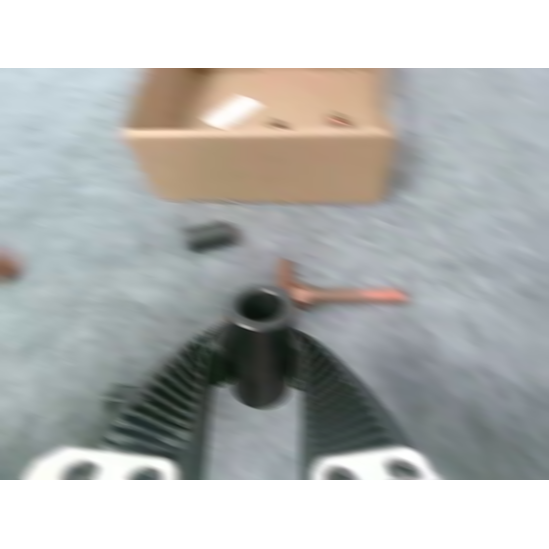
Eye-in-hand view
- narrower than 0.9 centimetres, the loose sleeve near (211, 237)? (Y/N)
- N
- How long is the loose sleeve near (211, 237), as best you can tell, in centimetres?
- 4 centimetres
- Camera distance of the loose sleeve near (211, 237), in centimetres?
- 29 centimetres
